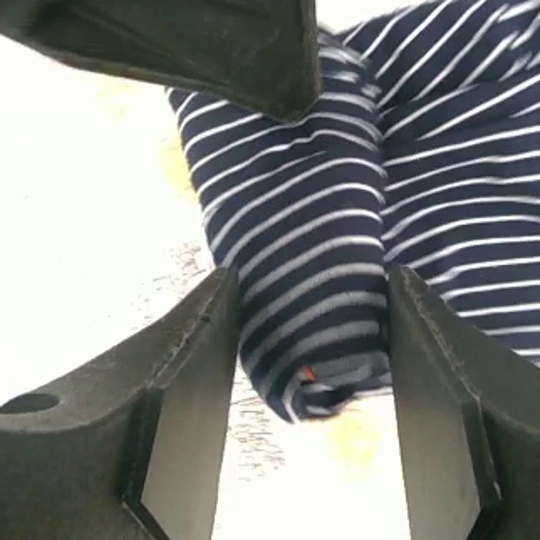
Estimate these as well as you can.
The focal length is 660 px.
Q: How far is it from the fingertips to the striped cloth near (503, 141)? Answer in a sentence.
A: The striped cloth is located 0.066 m from the end effector's fingertips.
